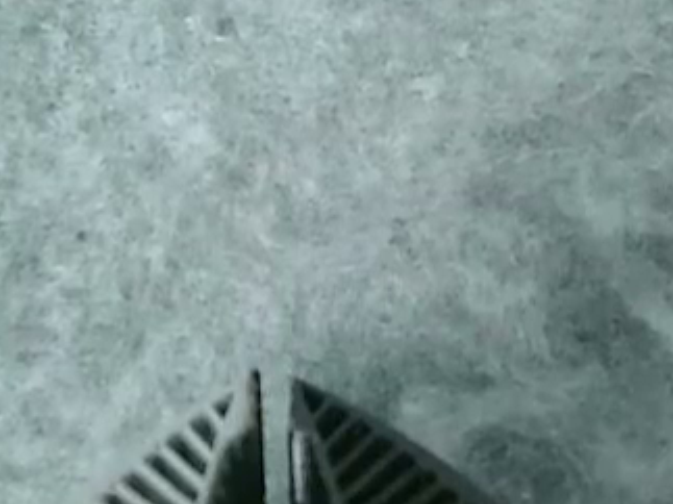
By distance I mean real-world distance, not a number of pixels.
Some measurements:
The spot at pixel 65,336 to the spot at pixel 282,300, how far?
0.036 metres

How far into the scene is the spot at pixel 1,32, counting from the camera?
0.174 metres

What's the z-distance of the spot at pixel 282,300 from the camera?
0.160 metres

